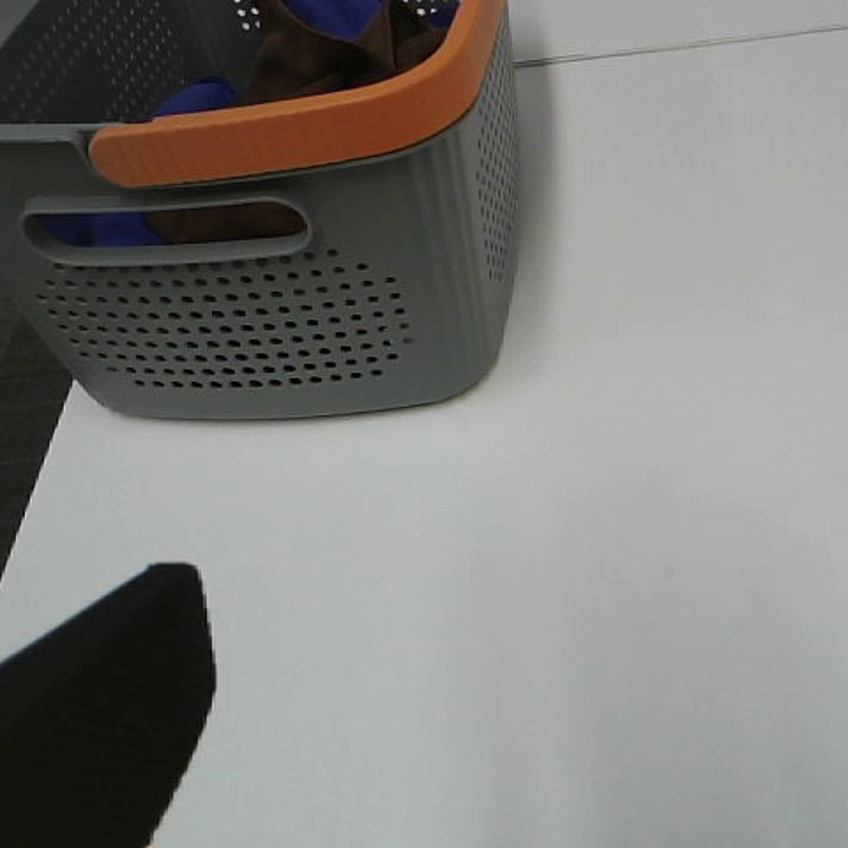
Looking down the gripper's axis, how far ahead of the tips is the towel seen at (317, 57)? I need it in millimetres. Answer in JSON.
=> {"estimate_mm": 403}
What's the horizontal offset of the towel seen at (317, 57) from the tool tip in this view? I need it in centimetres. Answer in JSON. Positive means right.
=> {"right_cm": -11.6}
